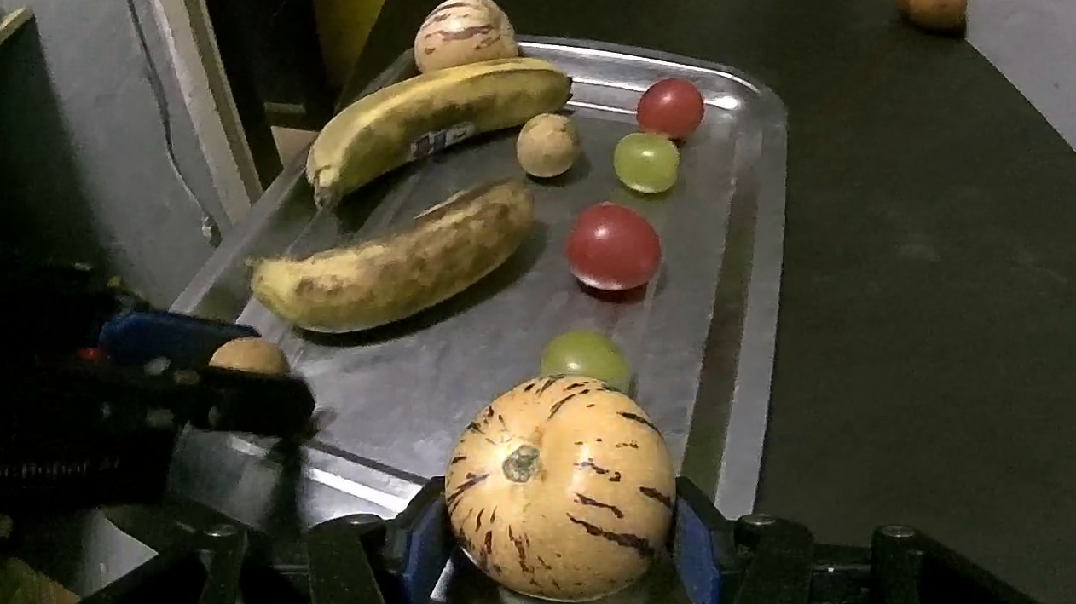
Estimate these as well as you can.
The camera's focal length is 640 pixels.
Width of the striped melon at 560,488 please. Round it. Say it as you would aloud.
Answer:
five centimetres
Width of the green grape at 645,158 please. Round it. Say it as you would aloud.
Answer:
three centimetres
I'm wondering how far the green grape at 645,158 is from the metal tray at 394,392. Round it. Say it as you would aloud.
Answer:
fourteen centimetres
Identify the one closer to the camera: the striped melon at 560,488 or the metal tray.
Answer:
the striped melon
